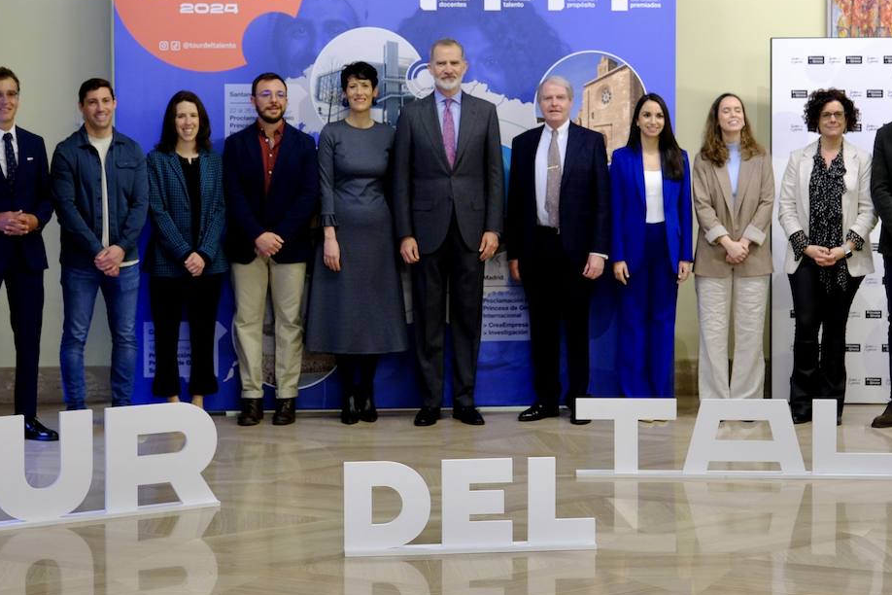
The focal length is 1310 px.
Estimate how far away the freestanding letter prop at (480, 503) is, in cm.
389.6
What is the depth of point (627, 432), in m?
4.871
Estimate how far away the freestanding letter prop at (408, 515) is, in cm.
388.5
